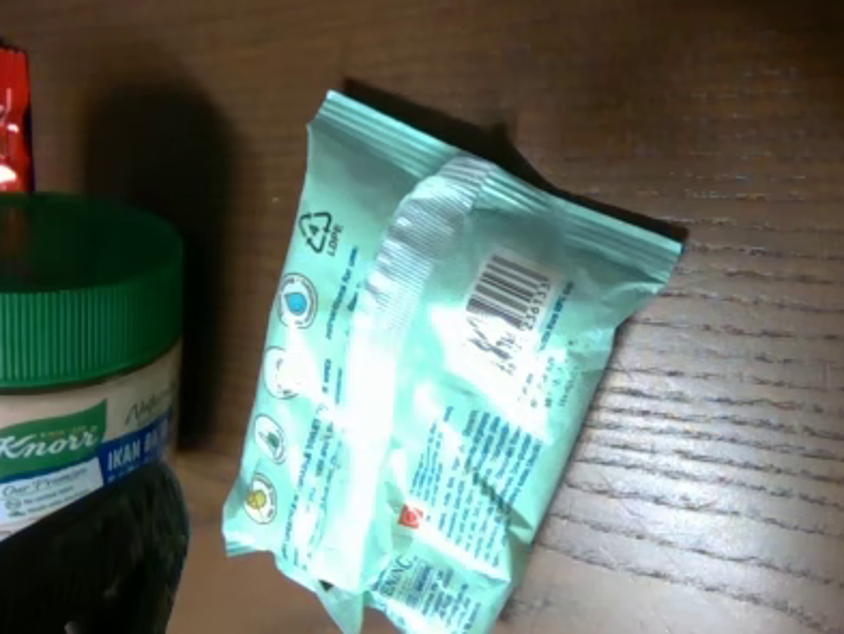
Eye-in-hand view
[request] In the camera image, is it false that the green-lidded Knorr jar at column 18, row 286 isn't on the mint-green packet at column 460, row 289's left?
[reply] yes
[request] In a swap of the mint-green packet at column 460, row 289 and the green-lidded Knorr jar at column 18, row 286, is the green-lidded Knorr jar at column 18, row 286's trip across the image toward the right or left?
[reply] right
